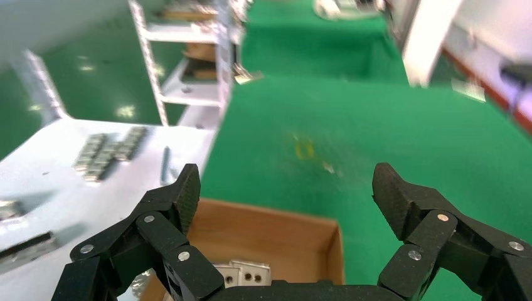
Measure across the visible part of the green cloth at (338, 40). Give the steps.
Real size ≈ 60.5 cm
Edge pixels: (246, 33), (394, 45)
Size in the image = sqrt((394 - 246)^2 + (45 - 33)^2) = 148 px
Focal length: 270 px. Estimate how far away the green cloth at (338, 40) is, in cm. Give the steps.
Depth = focal length * real size / size in the image = 270 * 60.5 / 148 = 110.4 cm
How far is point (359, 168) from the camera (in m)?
0.426
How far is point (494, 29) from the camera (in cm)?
240.4
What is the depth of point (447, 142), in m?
0.478
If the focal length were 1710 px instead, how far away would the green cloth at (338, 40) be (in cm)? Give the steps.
Depth = focal length * real size / size in the image = 1710 * 60.5 / 148 = 699.0 cm
